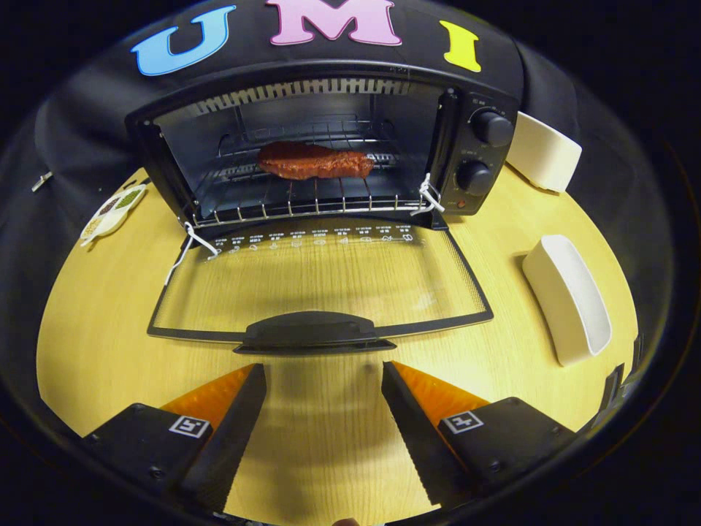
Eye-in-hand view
<question>Say which is nearer to the lens: point x=206, y=199 or the door handle seen at x=311, y=330.</question>
<answer>the door handle seen at x=311, y=330</answer>
<question>Say which is nearer to the lens: point x=304, y=402 or point x=249, y=194.</question>
<answer>point x=304, y=402</answer>
<question>Say which is nearer to the lens: point x=397, y=226 or point x=175, y=368.</question>
<answer>point x=175, y=368</answer>
<question>I'd like the distance from the camera to point x=133, y=295.</question>
<answer>0.182 meters</answer>
